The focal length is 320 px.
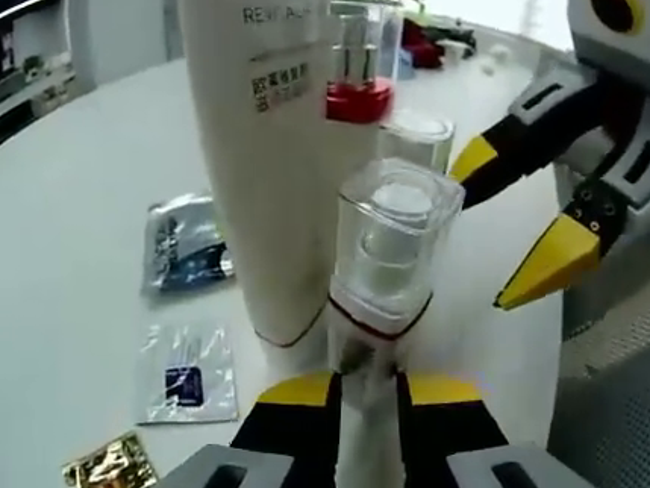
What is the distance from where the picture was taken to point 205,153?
7.7 cm

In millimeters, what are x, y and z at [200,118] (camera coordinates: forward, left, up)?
(69, 30, 29)

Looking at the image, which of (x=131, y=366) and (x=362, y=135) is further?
(x=131, y=366)

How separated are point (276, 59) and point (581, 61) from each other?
0.161 metres

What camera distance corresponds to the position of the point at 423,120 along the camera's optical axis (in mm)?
110

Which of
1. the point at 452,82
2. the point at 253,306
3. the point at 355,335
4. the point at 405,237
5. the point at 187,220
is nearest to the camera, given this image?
the point at 405,237

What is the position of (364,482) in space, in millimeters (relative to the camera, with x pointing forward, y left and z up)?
(119, -15, -111)

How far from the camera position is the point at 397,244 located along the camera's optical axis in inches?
2.99

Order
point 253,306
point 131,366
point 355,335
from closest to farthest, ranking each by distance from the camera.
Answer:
1. point 355,335
2. point 253,306
3. point 131,366

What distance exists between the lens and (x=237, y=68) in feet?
0.205

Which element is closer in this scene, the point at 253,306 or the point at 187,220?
the point at 253,306

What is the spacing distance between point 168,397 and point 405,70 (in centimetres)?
73.0

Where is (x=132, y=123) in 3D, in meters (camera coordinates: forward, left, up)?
(0.441, 0.328, 0.195)

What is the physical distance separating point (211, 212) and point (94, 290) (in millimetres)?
118

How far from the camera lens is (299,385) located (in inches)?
3.89

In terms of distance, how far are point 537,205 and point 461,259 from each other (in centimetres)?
14.3

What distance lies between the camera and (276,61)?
70mm

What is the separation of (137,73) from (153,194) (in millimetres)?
841

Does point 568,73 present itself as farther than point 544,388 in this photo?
No

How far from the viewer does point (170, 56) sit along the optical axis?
2.509m

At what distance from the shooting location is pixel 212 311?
0.626ft

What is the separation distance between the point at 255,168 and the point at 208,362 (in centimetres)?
12.9

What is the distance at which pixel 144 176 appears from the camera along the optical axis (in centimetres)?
31.1
